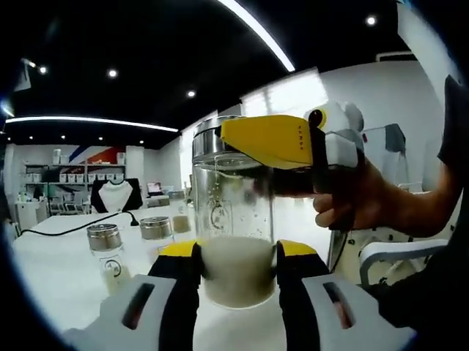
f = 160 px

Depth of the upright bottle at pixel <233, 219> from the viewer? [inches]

3.2 inches.

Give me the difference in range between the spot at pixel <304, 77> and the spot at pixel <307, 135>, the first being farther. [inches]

80.3 inches.

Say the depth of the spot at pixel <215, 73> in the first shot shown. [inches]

94.7 inches.

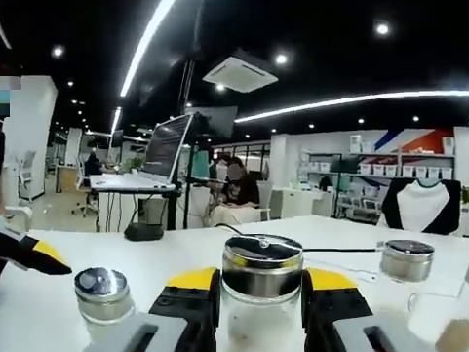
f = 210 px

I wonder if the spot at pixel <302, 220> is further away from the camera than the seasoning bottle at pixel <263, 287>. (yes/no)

Yes.

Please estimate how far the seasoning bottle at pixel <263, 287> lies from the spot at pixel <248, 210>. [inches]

75.9 inches.

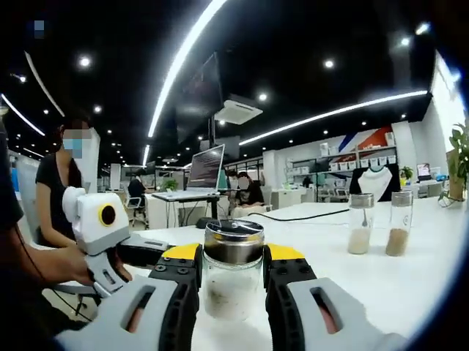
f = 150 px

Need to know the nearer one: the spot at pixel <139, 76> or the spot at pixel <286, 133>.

The spot at pixel <139, 76>.

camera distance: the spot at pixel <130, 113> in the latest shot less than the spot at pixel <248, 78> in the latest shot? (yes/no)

No.

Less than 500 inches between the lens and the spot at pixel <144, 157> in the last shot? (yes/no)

Yes.

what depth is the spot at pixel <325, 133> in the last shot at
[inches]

179.2 inches.

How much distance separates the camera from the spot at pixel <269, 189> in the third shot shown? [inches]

97.4 inches.

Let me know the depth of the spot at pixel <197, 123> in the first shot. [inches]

149.5 inches.

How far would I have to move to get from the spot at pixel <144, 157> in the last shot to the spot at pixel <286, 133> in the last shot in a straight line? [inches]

218.3 inches.

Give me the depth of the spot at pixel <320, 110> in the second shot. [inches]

184.5 inches.

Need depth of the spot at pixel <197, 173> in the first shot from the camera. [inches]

3.5 inches.

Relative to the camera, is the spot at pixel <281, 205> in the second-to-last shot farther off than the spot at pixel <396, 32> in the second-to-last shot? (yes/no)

Yes.

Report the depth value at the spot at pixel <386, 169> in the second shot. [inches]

148.5 inches.

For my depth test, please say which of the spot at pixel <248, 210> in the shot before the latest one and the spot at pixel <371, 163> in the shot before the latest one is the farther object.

The spot at pixel <371, 163> in the shot before the latest one.

